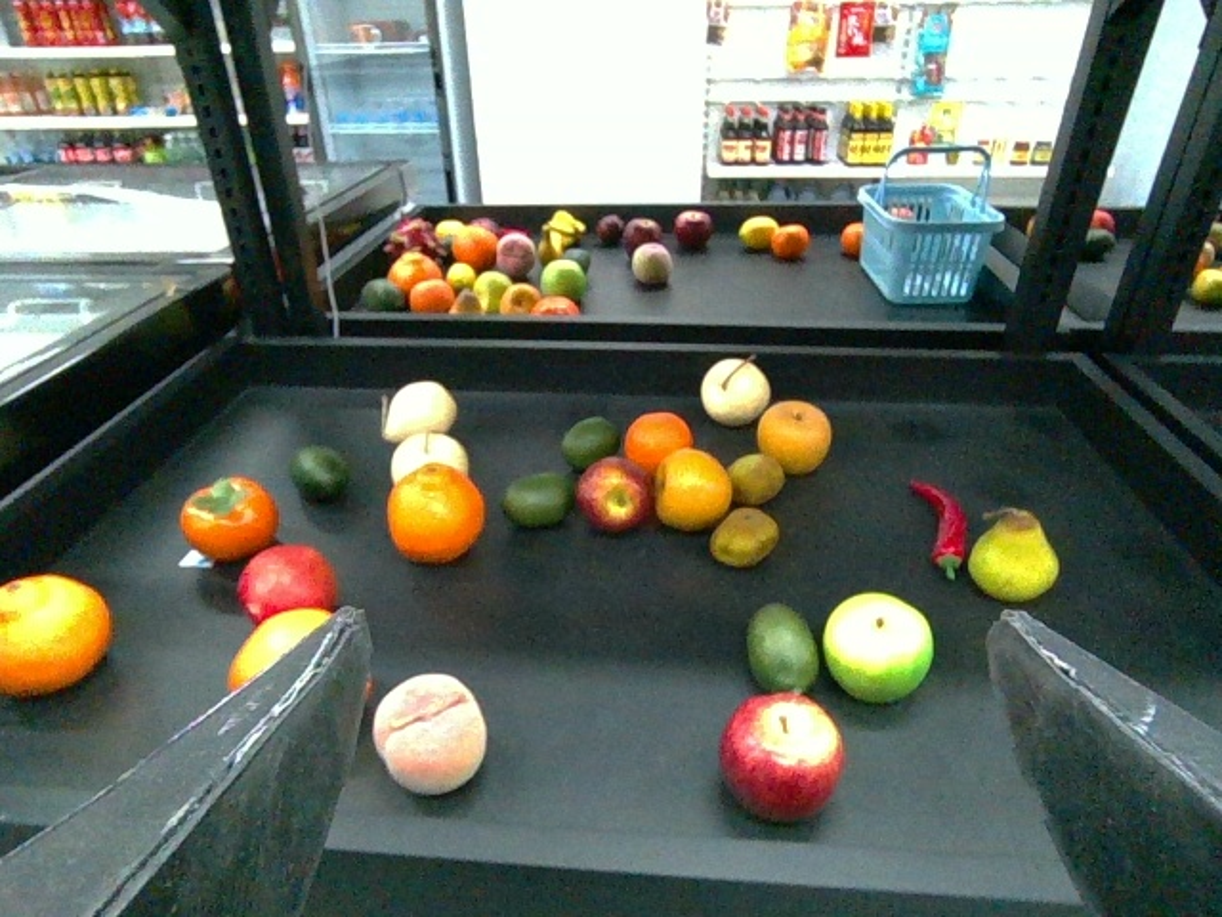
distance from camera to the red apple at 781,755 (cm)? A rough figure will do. Maybe 49cm.
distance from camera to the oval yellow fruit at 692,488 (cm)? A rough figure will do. Maybe 79cm.
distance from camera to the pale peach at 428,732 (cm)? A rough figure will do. Maybe 51cm.
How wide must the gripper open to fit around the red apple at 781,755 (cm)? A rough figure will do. Maybe 8cm.
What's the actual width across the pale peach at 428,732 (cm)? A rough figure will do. Looks like 7cm.
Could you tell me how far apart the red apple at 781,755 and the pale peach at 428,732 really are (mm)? Just about 234mm.
